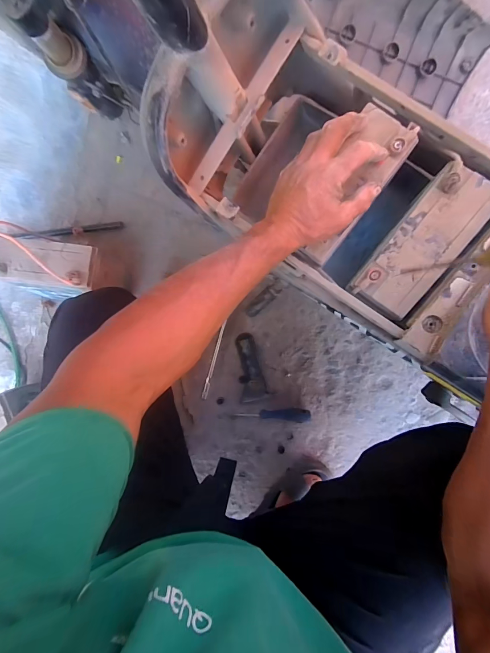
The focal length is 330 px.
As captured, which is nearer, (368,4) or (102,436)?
(102,436)

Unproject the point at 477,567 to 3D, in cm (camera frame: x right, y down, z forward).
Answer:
(19.8, 20.5, 27.9)

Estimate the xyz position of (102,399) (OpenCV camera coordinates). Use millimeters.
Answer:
(-114, 59, 263)

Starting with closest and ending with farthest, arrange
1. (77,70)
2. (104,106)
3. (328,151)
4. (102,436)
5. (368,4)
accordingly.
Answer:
(102,436) → (328,151) → (77,70) → (104,106) → (368,4)

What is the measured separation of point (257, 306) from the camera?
2.211ft

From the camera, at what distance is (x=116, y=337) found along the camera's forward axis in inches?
10.68

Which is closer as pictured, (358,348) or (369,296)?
(369,296)

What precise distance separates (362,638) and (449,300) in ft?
1.235

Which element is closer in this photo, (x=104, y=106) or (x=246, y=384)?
(x=104, y=106)

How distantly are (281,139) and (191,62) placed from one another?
0.752 ft

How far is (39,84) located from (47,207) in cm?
24.8

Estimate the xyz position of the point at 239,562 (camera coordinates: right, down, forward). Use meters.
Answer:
(-0.005, 0.215, 0.299)

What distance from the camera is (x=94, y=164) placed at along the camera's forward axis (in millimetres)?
738

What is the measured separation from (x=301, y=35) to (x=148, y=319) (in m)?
0.383

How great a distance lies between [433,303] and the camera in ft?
1.224

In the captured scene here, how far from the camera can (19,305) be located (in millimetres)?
744

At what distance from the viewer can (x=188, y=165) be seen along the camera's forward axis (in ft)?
1.499

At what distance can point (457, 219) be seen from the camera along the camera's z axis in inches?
14.65

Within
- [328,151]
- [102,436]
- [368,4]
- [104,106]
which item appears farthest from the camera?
[368,4]

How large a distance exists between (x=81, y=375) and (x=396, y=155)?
405mm

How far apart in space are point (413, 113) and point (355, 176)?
9.5 centimetres

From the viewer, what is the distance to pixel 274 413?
27.29 inches

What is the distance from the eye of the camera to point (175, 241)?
74.7 centimetres
